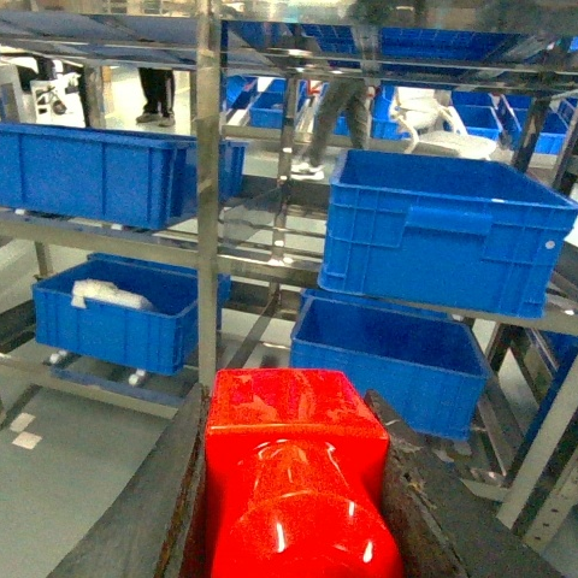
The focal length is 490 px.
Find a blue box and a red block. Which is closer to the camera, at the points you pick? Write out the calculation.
Blue box: at (463, 234), depth ≈ 66.0 cm
Red block: at (296, 446), depth ≈ 7.8 cm
Compare the depths: 7.8 < 66.0
Answer: red block
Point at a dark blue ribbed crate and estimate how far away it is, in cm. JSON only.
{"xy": [154, 342], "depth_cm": 120.3}
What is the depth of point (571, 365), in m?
0.797
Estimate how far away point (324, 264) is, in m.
0.756
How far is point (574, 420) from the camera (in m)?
0.927
